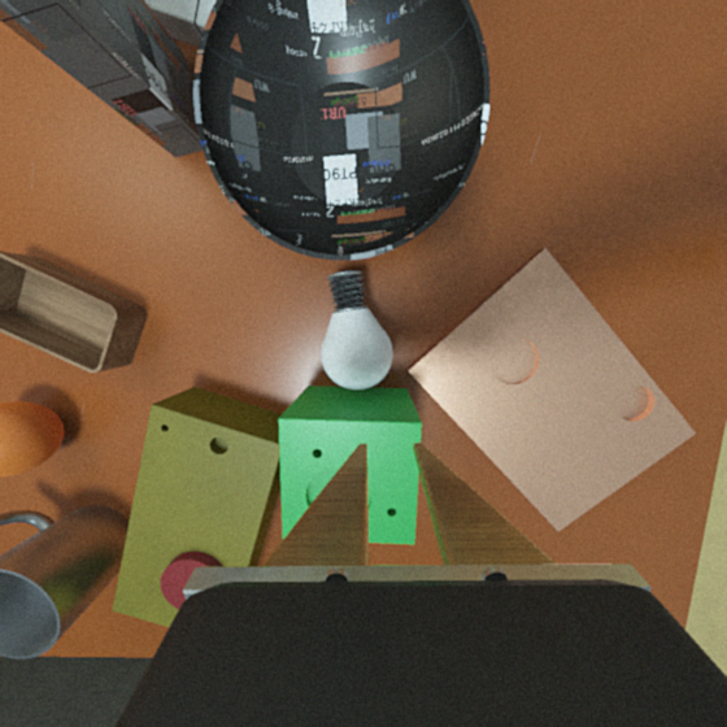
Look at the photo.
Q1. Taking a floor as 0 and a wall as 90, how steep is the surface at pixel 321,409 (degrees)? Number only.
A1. 90

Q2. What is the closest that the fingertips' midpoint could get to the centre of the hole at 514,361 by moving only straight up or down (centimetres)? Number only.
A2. 10.6

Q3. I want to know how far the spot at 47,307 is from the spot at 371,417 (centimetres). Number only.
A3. 28.5

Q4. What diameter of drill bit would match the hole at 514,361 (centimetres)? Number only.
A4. 3.7

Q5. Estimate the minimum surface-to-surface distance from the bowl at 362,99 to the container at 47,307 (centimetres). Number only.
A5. 11.9

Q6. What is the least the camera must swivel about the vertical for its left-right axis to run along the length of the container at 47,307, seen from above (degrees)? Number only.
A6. 26

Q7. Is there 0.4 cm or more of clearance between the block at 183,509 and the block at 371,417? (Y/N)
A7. Y.

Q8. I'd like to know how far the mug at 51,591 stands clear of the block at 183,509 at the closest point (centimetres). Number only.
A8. 1.8

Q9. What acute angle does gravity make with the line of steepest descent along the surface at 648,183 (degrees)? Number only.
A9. 90

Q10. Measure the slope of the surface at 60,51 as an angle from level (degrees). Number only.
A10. 90

